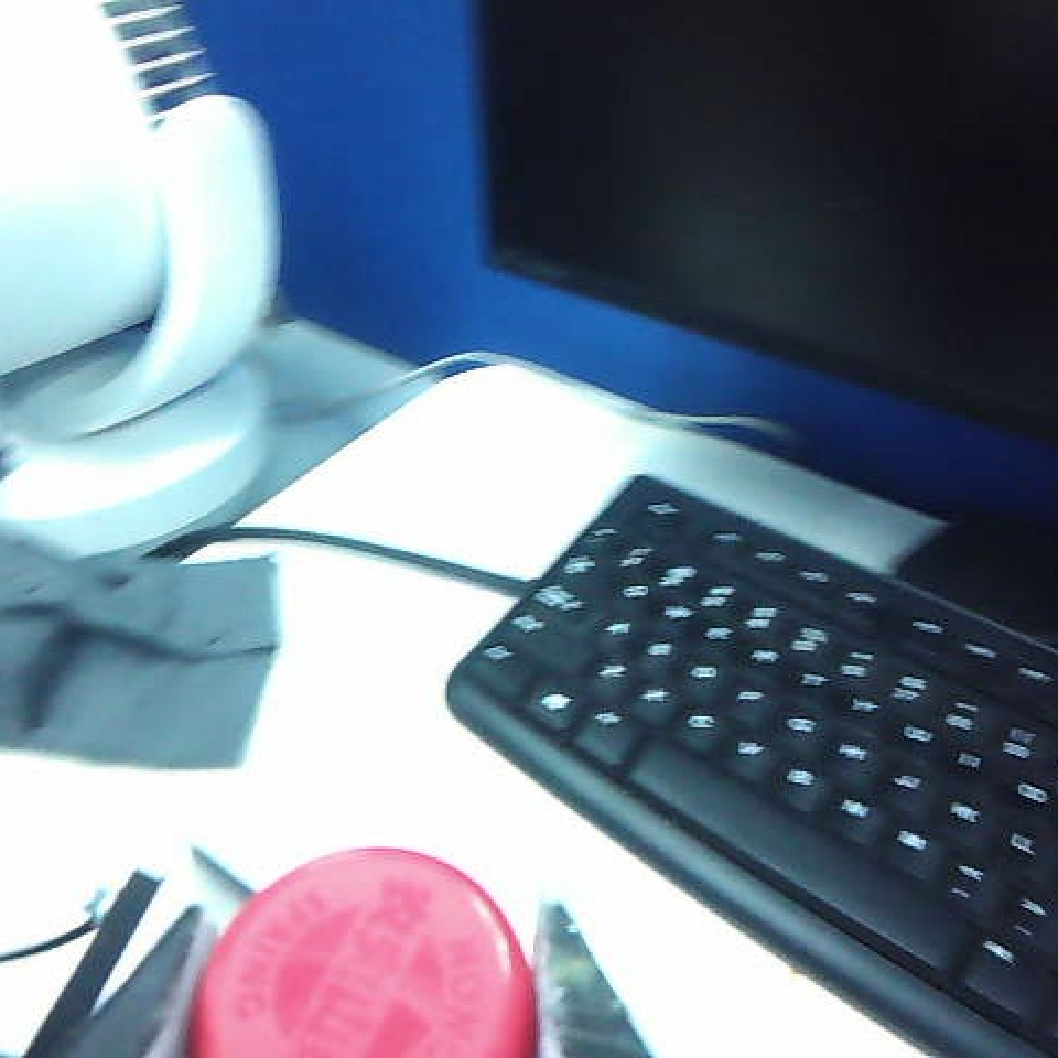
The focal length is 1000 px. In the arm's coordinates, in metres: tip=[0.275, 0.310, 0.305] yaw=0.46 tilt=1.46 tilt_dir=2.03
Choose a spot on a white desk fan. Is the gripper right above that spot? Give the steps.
White desk fan: at (14, 243)
Spot straight below the gripper: (373, 916)
Error right in the picture ≈ -0.189 m
Error up in the picture ≈ 0.346 m
Picture right, in the arm's axes = (cos(yaw), sin(yaw)) = (cos(0.46), sin(0.46)) = (0.896, 0.444)
Picture up, in the arm's axes = (-sin(yaw), cos(yaw)) = (-0.444, 0.896)
Move = error right · picture right + error up · picture up = -0.189 · (0.896, 0.444) + 0.346 · (-0.444, 0.896) = (-0.323, 0.226) m
Target = tip + move = (0.275, 0.310) + (-0.323, 0.226) = (-0.048, 0.536) m
Distance to move = √((-0.323)² + 0.226²) = 0.394 m
Lined up (within 0.02 m)? 0.394 ≥ 0.02, so no
